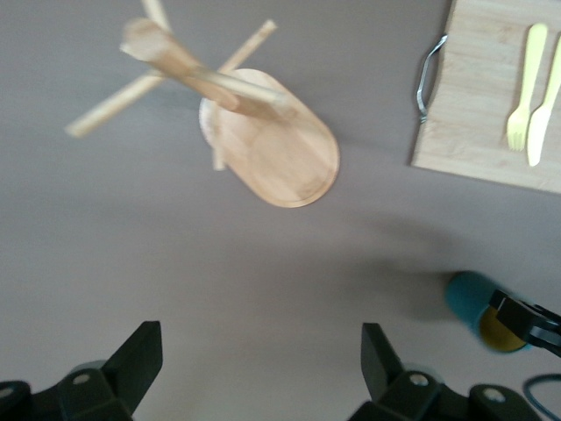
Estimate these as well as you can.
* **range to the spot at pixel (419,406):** 9.2cm.
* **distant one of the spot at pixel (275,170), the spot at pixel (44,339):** The spot at pixel (44,339).
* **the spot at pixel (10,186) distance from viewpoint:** 51.3cm.
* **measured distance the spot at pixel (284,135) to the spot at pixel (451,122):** 23.1cm.
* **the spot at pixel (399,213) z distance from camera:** 50.5cm.
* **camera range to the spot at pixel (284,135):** 47.8cm.
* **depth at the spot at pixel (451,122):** 46.3cm.
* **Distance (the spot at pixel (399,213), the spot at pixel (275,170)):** 19.4cm.
